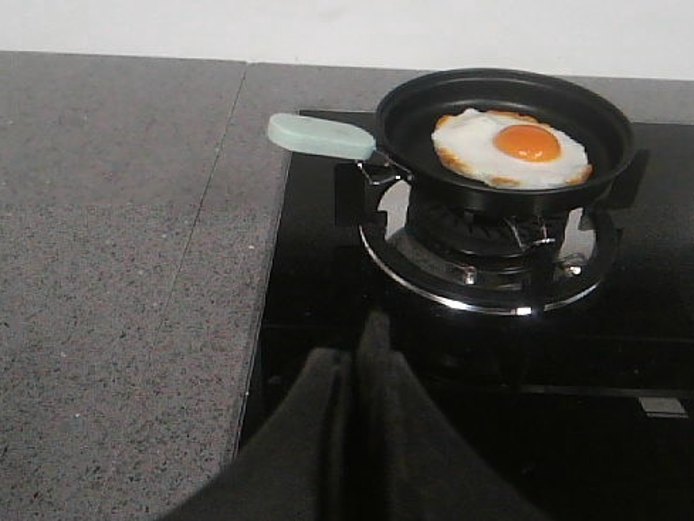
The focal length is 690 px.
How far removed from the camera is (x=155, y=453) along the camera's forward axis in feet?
1.19

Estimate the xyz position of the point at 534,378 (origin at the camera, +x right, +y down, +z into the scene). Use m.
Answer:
(0.107, 0.067, 0.397)

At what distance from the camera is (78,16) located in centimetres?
69.1

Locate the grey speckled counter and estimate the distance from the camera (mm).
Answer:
[65, 287], 454 mm

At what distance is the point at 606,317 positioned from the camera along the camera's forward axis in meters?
0.43

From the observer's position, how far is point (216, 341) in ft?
1.38

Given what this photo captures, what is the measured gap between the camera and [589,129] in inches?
18.45

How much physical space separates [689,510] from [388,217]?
0.824 feet

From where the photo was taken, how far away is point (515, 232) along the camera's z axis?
405mm

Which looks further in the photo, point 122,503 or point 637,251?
point 637,251

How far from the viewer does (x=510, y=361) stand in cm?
40.6

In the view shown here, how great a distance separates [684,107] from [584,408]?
0.40 m

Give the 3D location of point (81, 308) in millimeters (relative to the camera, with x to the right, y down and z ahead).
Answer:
(-165, 30, 440)

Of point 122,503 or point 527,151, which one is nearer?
point 122,503

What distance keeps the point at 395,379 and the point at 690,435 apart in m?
0.33

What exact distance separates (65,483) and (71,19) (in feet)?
1.67

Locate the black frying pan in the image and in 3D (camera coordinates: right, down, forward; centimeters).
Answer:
(410,119), at (4.5, -9.8, 48.2)

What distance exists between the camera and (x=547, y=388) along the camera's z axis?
0.39 meters

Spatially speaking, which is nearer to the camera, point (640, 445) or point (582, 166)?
point (640, 445)
